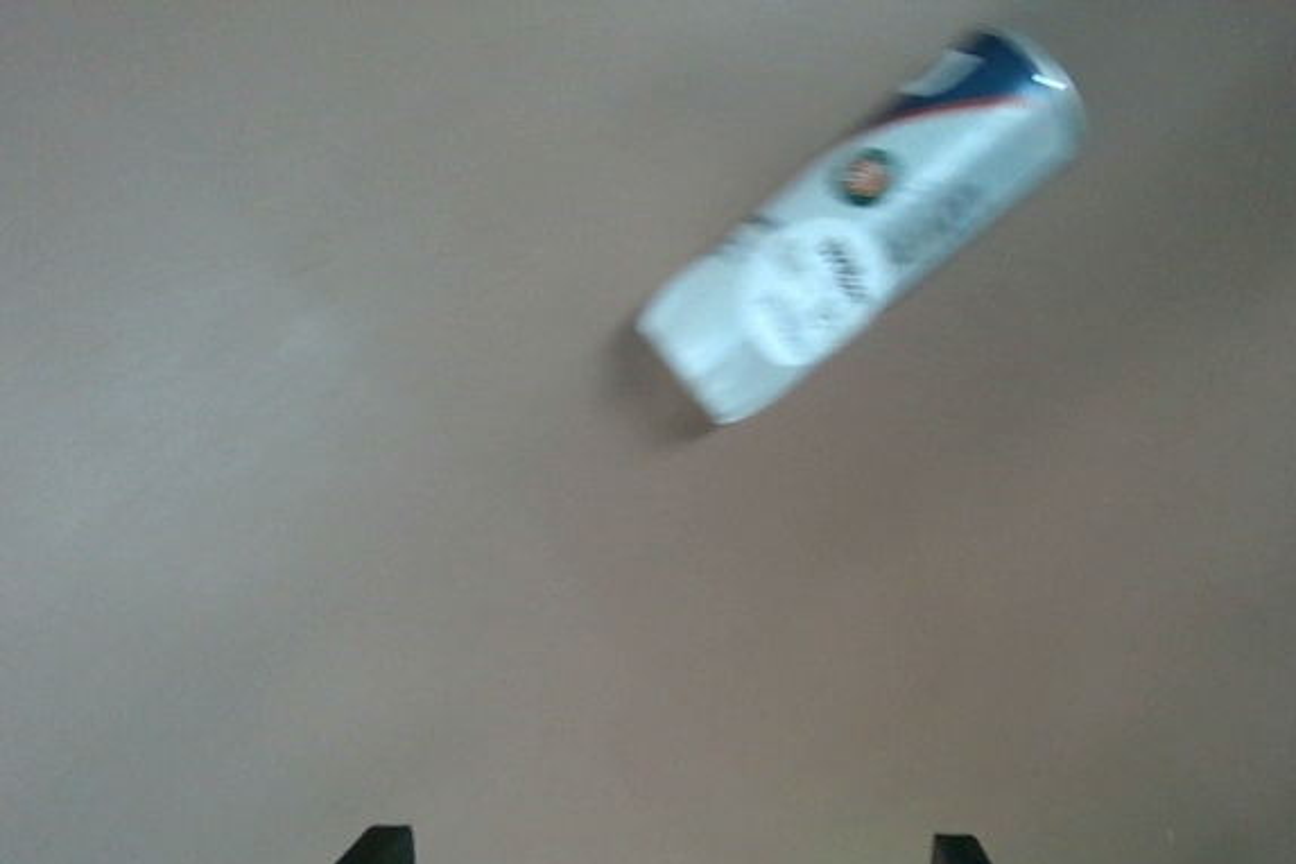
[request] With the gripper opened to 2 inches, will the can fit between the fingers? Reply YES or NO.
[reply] NO
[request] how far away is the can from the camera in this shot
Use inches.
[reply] 15.5 inches
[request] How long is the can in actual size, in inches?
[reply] 8.7 inches
